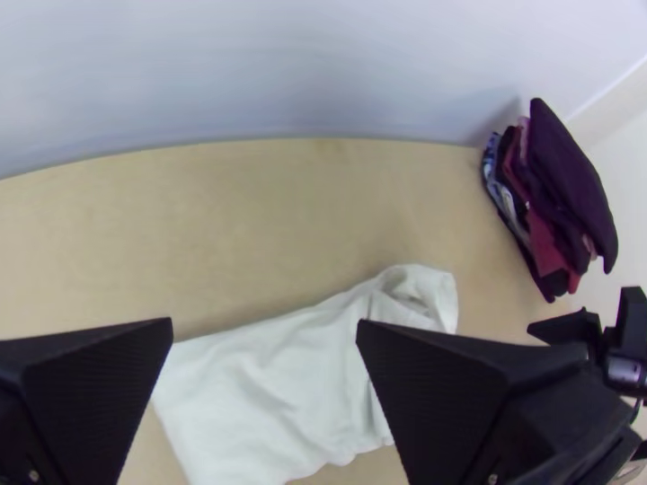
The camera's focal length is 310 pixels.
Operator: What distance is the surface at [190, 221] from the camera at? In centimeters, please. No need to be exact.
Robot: 28 centimeters.
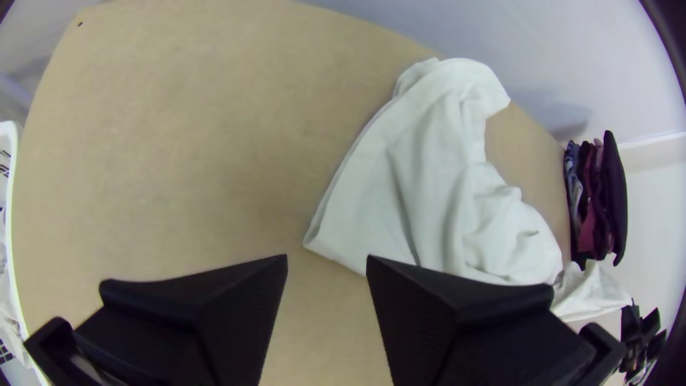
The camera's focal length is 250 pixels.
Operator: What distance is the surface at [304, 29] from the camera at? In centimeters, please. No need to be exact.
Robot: 18 centimeters.
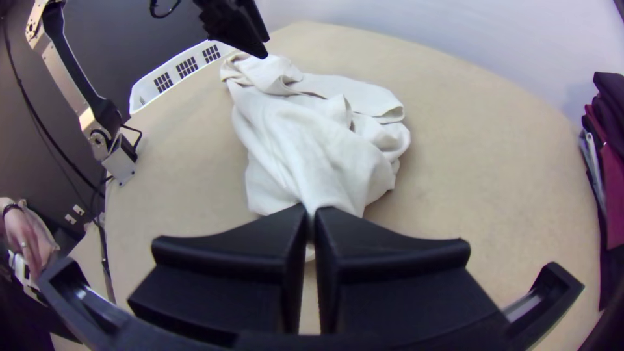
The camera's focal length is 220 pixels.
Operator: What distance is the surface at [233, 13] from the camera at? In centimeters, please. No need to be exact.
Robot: 22 centimeters.
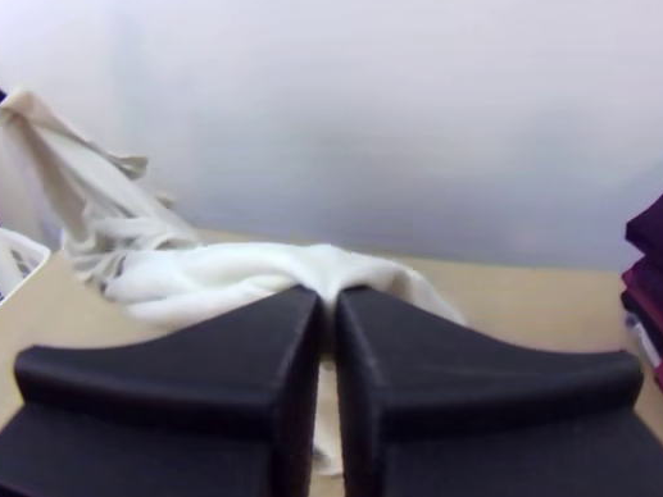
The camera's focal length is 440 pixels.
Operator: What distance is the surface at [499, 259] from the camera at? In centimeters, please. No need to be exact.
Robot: 54 centimeters.
